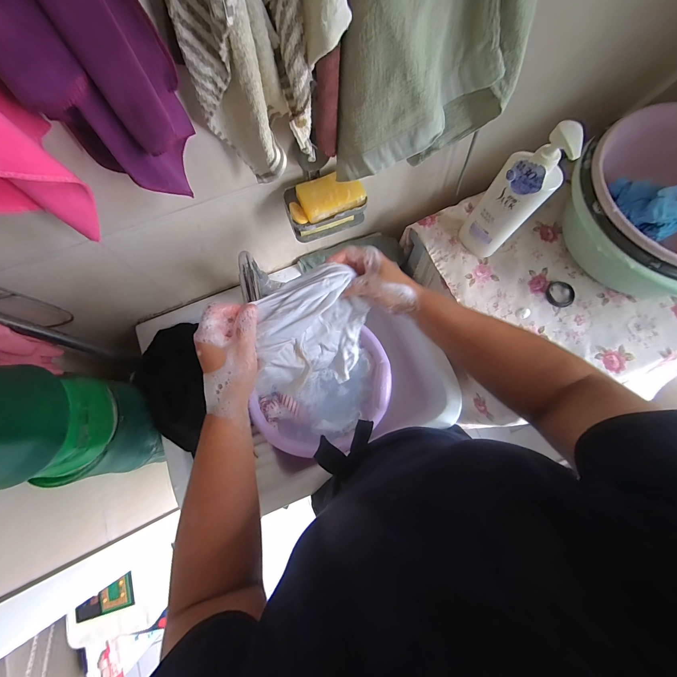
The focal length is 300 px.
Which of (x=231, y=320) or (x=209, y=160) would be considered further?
(x=209, y=160)

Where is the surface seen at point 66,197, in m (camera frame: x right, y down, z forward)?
(-0.303, -0.157, 0.332)

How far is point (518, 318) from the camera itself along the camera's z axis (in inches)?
24.16

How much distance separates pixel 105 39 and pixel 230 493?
406 mm

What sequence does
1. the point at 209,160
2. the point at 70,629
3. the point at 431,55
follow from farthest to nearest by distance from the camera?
the point at 70,629
the point at 209,160
the point at 431,55

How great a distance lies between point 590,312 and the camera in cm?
61.5

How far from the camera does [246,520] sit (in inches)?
12.82

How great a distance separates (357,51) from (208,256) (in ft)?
1.446

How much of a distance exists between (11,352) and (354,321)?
1.869 ft

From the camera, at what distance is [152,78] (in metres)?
0.288

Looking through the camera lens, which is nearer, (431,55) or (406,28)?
(406,28)

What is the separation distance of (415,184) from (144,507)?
0.998m

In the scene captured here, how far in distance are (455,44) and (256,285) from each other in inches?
15.35

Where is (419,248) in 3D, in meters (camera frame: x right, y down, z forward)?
(0.181, -0.202, 0.678)

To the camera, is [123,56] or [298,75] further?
[298,75]

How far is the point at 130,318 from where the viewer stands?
28.47 inches

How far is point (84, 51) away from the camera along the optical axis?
0.749 feet

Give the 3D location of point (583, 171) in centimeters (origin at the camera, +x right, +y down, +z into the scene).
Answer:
(44.6, -30.5, 54.9)

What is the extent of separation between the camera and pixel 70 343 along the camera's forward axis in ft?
1.952

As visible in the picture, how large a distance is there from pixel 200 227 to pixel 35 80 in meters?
0.308

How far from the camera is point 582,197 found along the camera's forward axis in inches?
21.15

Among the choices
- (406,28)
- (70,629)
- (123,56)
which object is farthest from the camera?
(70,629)

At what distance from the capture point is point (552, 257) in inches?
25.49
